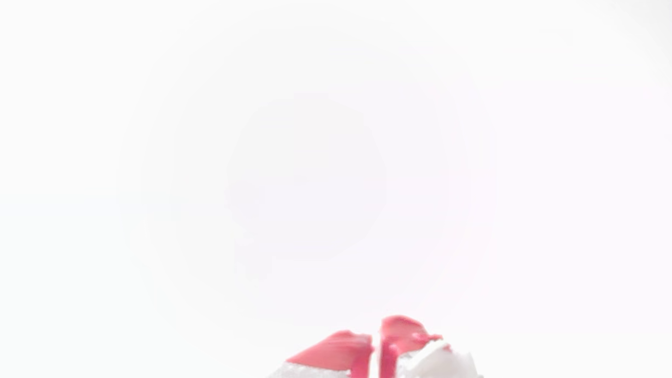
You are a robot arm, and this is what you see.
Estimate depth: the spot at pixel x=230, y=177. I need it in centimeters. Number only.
21.8
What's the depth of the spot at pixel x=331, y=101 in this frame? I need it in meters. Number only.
0.215
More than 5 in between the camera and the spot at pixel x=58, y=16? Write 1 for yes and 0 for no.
1
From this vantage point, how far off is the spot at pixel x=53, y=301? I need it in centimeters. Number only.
21.8
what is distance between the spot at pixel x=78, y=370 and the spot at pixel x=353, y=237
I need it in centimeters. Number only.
11.0
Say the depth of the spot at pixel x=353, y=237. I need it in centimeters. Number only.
22.2
